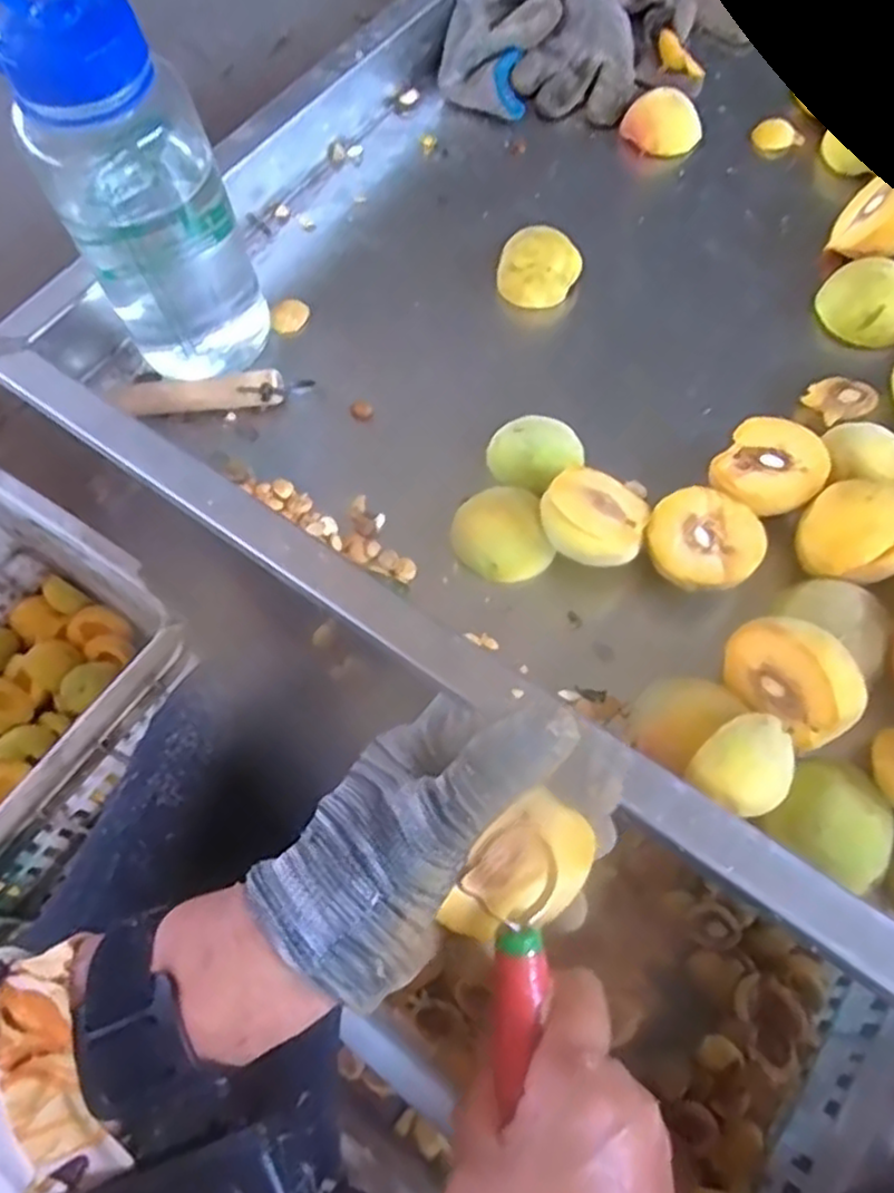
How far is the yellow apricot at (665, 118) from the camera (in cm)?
60.3
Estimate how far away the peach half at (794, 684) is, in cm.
37.3
